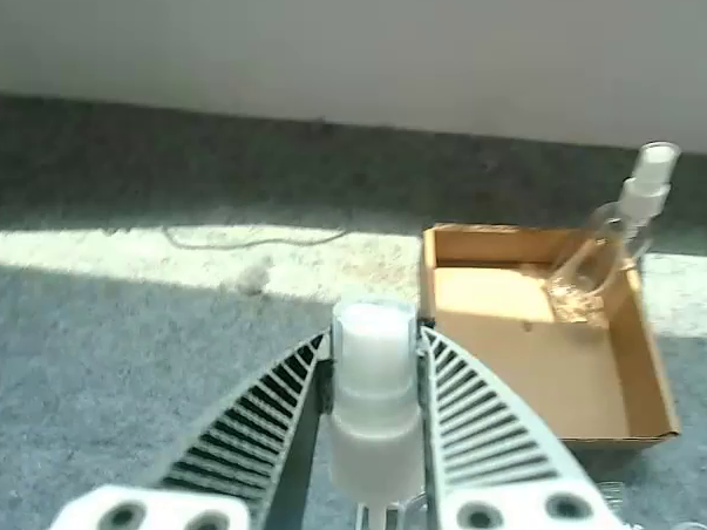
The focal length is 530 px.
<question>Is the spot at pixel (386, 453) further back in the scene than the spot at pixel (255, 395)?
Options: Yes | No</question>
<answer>Yes</answer>
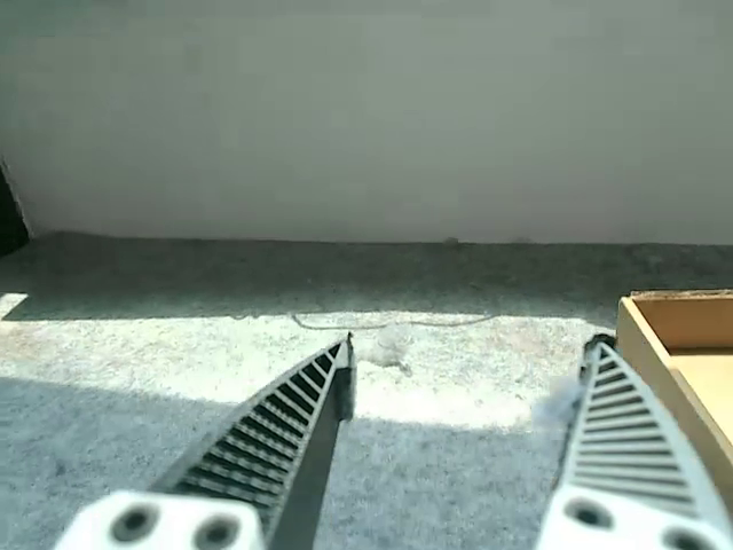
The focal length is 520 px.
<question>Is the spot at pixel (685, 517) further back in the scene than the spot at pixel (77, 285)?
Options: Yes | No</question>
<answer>No</answer>
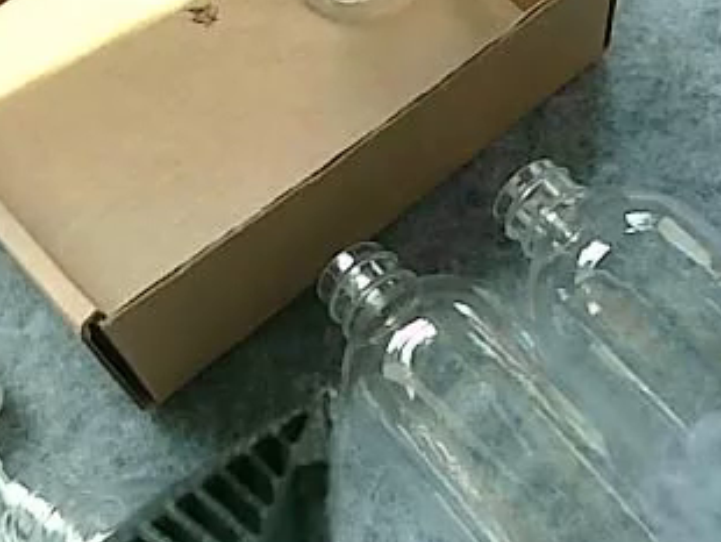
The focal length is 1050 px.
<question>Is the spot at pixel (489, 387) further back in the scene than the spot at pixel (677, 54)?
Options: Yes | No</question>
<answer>No</answer>
